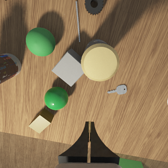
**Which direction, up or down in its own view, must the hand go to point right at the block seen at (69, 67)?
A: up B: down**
A

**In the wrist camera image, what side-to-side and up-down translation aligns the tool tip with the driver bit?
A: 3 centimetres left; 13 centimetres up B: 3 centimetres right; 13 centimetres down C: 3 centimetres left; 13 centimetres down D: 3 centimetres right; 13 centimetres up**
A

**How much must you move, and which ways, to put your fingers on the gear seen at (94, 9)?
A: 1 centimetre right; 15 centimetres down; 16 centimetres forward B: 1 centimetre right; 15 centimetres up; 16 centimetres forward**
B

